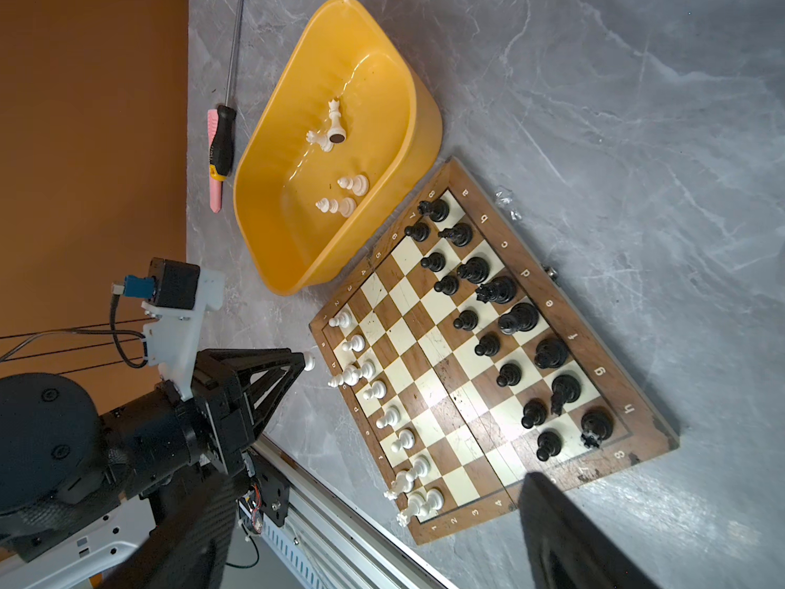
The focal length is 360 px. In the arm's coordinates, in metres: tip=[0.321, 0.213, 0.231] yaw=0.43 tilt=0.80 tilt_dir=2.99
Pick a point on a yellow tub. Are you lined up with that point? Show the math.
Yellow tub: pixel (347, 64)
Going straight down, the gripper lands at: (548, 357)
Error right in the picture ≈ -0.200 m
Error up in the picture ≈ 0.243 m
Picture right, in the arm's axes = (cos(yaw), sin(yaw)) = (cos(0.43), sin(0.43)) = (0.909, 0.417)
Picture up, in the arm's axes = (-sin(yaw), cos(yaw)) = (-0.417, 0.909)
Move = error right · picture right + error up · picture up = -0.200 · (0.909, 0.417) + 0.243 · (-0.417, 0.909) = (-0.283, 0.137) m
Target = tip + move = (0.321, 0.213) + (-0.283, 0.137) = (0.038, 0.350) m
Distance to move = √((-0.283)² + 0.137²) = 0.314 m
Lined up (within 0.02 m)? 0.314 ≥ 0.02, so no
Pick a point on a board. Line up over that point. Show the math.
Board: pixel (459, 413)
Going straight down, the gripper lands at: (548, 357)
Error right in the picture ≈ -0.076 m
Error up in the picture ≈ -0.062 m
Picture right, in the arm's axes = (cos(yaw), sin(yaw)) = (cos(0.43), sin(0.43)) = (0.909, 0.417)
Picture up, in the arm's axes = (-sin(yaw), cos(yaw)) = (-0.417, 0.909)
Move = error right · picture right + error up · picture up = -0.076 · (0.909, 0.417) + (-0.062) · (-0.417, 0.909) = (-0.043, -0.088) m
Target = tip + move = (0.321, 0.213) + (-0.043, -0.088) = (0.278, 0.125) m
Distance to move = √((-0.043)² + (-0.088)²) = 0.098 m
Lined up before moving (within 0.02 m)? 0.098 ≥ 0.02, so no
